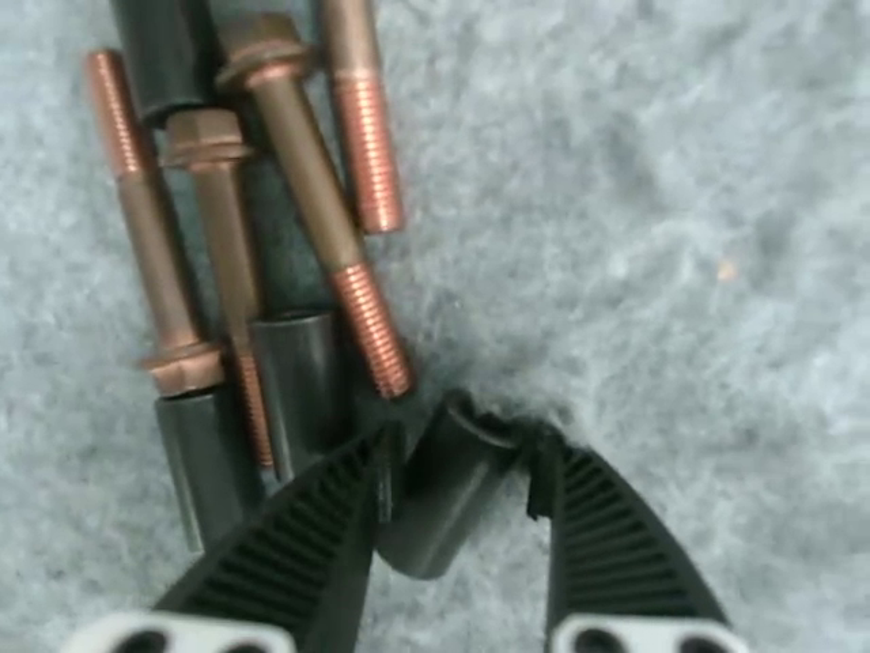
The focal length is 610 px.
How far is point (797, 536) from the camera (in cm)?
11.1
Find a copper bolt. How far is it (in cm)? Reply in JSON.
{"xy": [185, 366], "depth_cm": 12.7}
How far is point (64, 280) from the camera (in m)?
0.15
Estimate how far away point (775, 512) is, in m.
0.11
